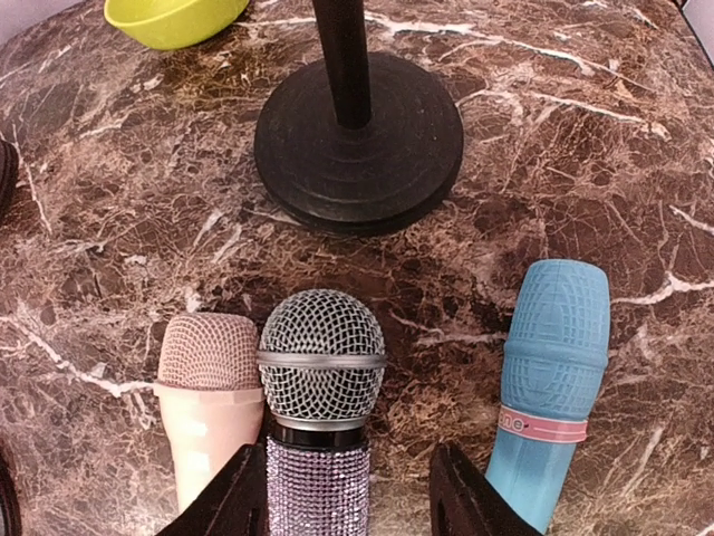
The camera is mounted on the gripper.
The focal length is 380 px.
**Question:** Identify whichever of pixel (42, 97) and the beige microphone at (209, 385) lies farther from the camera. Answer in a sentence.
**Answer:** Between pixel (42, 97) and the beige microphone at (209, 385), the greater distance from the camera belongs to pixel (42, 97).

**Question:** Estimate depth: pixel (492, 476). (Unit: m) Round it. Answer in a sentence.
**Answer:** The image puts pixel (492, 476) at a depth of 0.13 meters.

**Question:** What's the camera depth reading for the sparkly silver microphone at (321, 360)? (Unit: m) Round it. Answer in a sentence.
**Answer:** From the look of it, the sparkly silver microphone at (321, 360) is 0.13 meters from the camera.

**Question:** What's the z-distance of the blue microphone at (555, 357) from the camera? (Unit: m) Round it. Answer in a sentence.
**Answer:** Measured from the camera, the blue microphone at (555, 357) is 0.13 meters away.

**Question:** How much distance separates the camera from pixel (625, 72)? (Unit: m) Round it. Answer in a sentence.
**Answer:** From the lens, pixel (625, 72) is about 0.19 meters away.

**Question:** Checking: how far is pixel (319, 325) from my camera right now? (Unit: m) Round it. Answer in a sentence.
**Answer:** Along the camera's viewing axis, pixel (319, 325) is 0.13 meters out.

